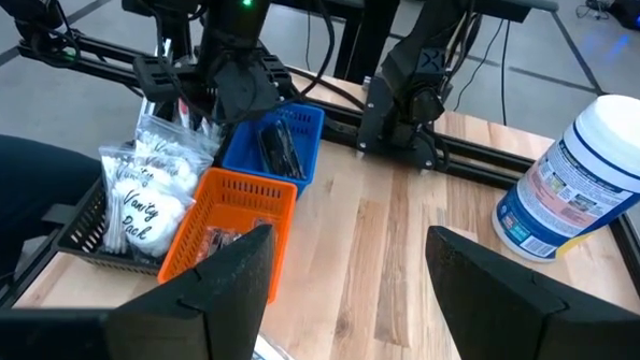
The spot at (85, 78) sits one hundred seventy-six centimetres from the camera.
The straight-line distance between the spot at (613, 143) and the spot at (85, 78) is two hundred twelve centimetres.
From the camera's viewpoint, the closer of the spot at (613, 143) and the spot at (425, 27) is the spot at (613, 143).
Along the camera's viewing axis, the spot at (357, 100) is sixty-four centimetres out.
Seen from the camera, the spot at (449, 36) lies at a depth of forty-three centimetres.
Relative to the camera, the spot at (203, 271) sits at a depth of seven centimetres.
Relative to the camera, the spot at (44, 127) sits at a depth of one hundred fifty-three centimetres.
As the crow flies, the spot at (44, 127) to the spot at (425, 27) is one hundred seventy-five centimetres.
